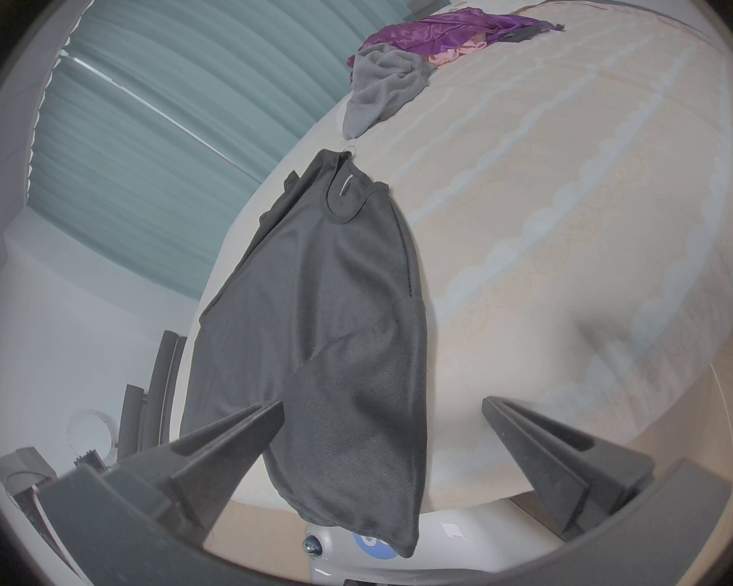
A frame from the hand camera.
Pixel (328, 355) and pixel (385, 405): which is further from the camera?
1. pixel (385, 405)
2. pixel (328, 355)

2

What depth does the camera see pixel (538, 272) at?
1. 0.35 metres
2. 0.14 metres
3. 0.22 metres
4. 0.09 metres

4

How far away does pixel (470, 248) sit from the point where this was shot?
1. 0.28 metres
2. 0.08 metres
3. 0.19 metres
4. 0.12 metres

4

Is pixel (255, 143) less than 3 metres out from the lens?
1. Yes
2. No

1

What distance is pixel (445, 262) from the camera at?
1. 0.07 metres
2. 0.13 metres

2

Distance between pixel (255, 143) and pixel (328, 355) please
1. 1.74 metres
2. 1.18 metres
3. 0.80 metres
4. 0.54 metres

1

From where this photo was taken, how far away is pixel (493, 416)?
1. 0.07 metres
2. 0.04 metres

1

